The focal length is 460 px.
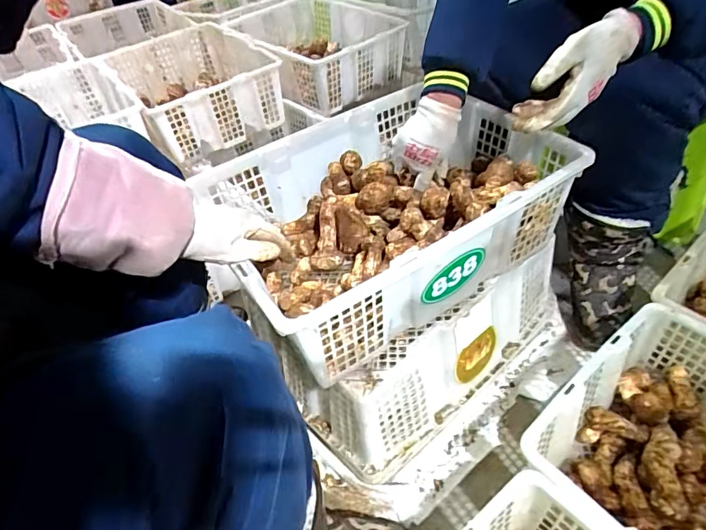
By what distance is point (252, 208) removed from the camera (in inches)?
30.55

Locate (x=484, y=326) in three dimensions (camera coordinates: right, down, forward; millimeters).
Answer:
(197, 92, 695)

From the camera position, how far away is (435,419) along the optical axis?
717 mm

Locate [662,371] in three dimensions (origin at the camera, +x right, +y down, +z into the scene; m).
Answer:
(0.517, 0.178, 0.776)

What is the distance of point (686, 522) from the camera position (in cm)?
62.3

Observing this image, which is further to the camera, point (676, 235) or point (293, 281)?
point (676, 235)

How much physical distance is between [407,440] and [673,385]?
0.421 metres

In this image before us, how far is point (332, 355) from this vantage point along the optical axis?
55.4 cm

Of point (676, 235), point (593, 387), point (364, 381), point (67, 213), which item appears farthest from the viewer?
point (676, 235)

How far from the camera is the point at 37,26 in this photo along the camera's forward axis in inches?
65.26

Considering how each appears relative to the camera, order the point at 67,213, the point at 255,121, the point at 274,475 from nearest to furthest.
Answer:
the point at 274,475
the point at 67,213
the point at 255,121

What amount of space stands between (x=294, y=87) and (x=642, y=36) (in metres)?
0.912

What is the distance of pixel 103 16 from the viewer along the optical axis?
68.67 inches

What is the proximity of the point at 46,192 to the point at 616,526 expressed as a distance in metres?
0.652

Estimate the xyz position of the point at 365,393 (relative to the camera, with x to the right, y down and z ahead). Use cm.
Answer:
(1.6, 16.2, 58.8)

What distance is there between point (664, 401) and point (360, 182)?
56.9 cm

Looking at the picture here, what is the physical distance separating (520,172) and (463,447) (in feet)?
1.462

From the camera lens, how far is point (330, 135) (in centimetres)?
75.8

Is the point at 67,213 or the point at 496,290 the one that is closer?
the point at 67,213

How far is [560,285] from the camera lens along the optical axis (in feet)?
3.316

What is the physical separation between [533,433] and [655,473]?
0.203 m

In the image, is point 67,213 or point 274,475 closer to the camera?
point 274,475

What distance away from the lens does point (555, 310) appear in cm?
91.9
